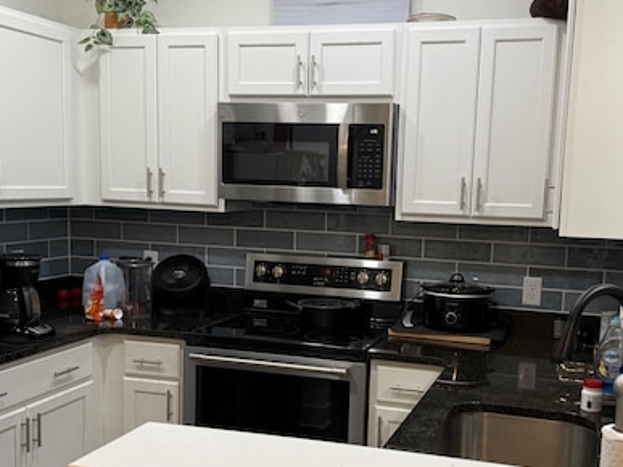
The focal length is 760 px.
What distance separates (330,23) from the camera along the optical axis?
3344mm

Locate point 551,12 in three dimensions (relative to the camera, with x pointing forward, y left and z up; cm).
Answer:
(276, -86, 79)

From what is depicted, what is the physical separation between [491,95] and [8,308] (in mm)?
1966

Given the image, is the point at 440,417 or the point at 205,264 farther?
the point at 205,264

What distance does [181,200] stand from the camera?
11.0 feet

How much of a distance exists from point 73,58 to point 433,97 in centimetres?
158

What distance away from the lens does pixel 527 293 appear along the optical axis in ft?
10.5

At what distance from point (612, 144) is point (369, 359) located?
115cm

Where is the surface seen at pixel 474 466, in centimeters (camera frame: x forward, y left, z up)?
(91, -20, -28)

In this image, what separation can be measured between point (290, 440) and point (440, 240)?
7.91 ft

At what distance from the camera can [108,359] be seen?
3186 mm

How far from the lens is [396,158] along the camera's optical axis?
3.02 meters

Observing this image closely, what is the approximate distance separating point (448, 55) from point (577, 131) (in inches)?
22.9

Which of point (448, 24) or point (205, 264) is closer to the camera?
point (448, 24)

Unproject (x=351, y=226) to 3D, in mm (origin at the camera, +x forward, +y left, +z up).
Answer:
(3454, -184, 31)

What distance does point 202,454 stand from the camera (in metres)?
0.93

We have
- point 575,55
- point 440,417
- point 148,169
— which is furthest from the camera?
point 148,169

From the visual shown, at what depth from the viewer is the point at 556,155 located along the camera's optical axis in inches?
111

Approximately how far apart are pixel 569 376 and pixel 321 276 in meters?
1.29

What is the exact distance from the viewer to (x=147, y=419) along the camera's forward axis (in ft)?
10.4

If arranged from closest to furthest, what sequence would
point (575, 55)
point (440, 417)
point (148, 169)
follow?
point (440, 417) → point (575, 55) → point (148, 169)

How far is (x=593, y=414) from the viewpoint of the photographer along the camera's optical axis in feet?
6.24

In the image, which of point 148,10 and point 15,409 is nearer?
point 15,409
